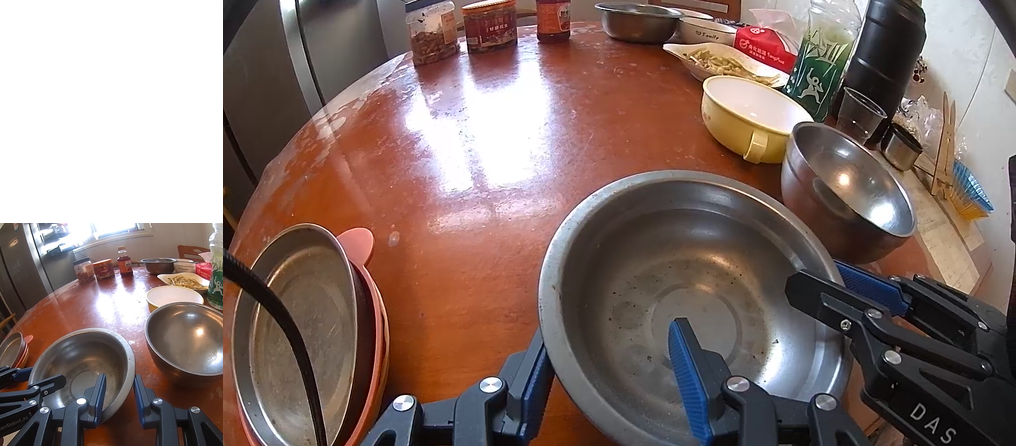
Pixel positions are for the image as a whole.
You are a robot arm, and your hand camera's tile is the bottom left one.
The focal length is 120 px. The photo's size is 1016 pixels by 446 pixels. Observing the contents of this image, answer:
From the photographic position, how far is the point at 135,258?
3.935 ft

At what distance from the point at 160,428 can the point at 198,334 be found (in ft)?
0.443

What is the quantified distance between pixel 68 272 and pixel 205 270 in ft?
4.300

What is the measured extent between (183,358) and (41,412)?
5.91 inches

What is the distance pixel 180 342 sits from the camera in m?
0.139

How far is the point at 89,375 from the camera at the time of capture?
170 mm

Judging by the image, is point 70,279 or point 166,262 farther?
point 70,279

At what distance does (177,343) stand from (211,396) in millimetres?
84

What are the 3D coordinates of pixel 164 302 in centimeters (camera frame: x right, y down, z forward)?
(11.1, -7.1, 24.0)

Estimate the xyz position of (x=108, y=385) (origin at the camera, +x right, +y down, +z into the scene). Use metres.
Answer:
(-0.005, 0.067, 0.154)

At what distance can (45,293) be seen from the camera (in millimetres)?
967

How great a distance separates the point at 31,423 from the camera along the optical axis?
49 millimetres

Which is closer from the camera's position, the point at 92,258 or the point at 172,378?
the point at 172,378

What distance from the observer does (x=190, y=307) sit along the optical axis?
0.477ft

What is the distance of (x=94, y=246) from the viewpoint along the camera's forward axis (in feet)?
3.928

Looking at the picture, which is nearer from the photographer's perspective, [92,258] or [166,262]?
[166,262]

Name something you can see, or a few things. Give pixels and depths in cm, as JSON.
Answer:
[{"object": "deeper steel bowl", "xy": [193, 344], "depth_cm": 13.4}, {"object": "yellow bowl", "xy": [173, 296], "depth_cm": 23.7}]

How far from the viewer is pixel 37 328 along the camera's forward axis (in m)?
0.364
